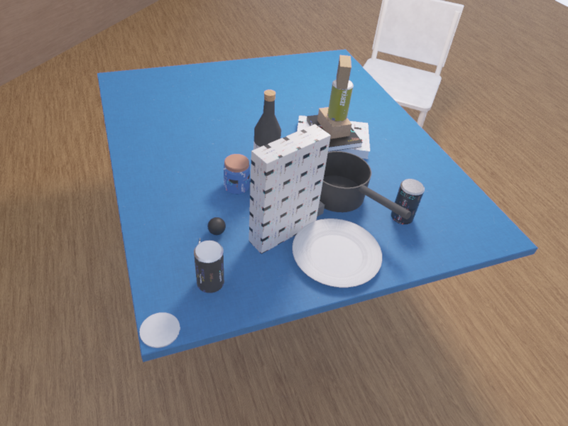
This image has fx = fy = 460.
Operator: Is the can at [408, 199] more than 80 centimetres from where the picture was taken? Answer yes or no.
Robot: Yes
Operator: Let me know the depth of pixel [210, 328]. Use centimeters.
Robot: 104 centimetres
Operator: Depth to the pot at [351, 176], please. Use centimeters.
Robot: 143 centimetres
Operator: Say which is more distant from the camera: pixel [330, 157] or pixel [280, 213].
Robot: Pixel [330, 157]
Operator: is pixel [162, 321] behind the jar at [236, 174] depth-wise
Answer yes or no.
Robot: No
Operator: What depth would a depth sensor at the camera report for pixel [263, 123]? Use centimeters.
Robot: 125 centimetres
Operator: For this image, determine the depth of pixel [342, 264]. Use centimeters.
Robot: 119 centimetres
